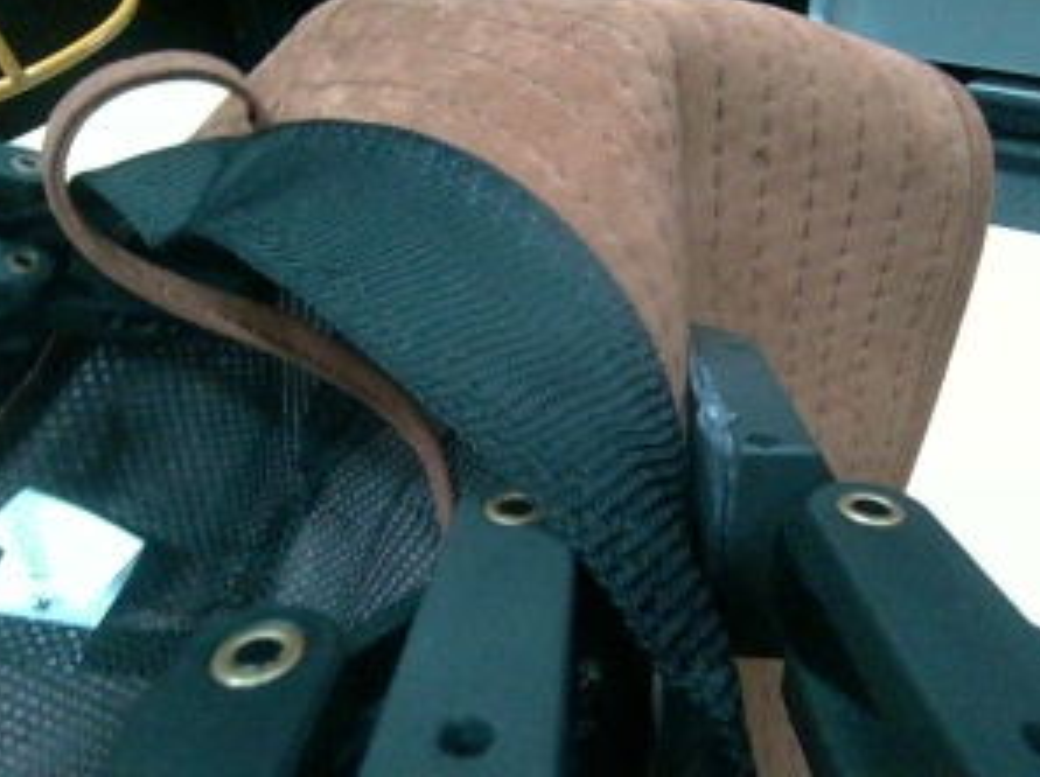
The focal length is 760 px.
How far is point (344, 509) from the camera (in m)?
0.135
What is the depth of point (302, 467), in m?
0.145
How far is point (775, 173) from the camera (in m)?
0.132
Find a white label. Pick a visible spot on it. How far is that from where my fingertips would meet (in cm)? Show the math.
Where the fingertips would meet: at (633, 401), depth ≈ 11.2 cm
White label: at (57, 558), depth ≈ 14.0 cm
Forward = object depth - fingertip depth = 14.0 - 11.2 = 2.8 cm
Right of the fingertips ≈ -10.4 cm
Down from the fingertips ≈ 3.1 cm
Total distance = sqrt(forward^2 + right^2 + down^2) = sqrt(2.8^2 + (-10.4)^2 + 3.1^2) = 11.2 cm
